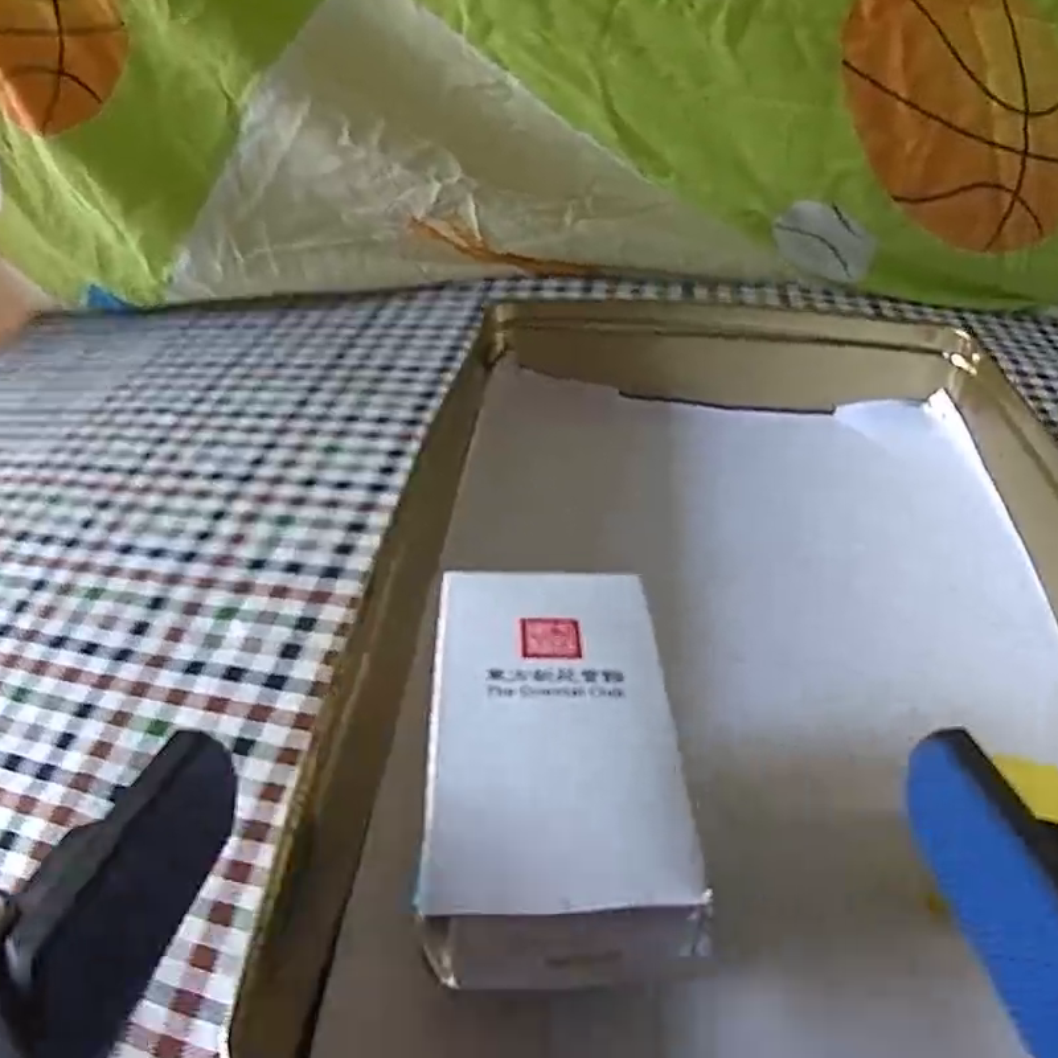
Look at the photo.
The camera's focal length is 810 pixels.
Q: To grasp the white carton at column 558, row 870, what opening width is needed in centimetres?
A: 3.9 cm
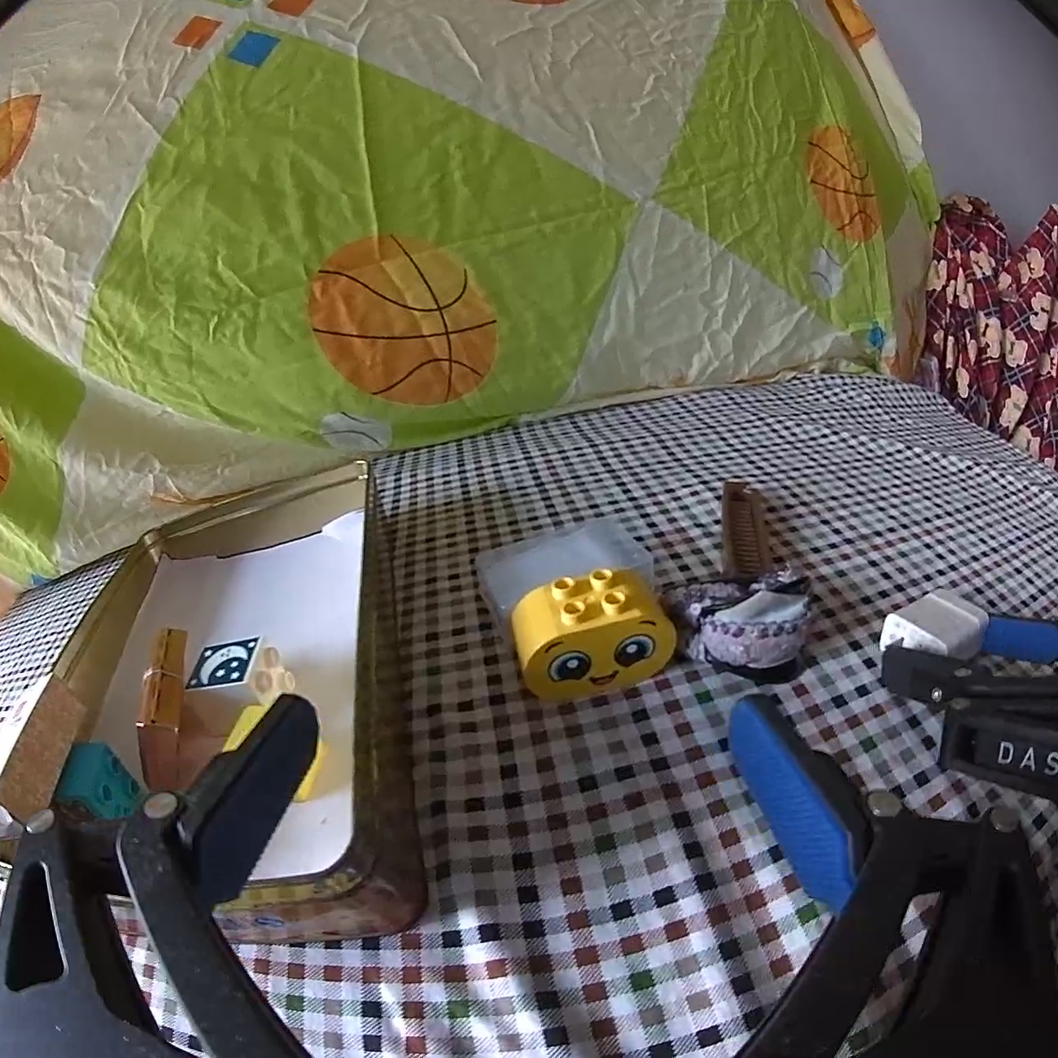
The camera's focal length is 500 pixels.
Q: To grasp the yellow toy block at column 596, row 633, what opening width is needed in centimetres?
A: 6.0 cm
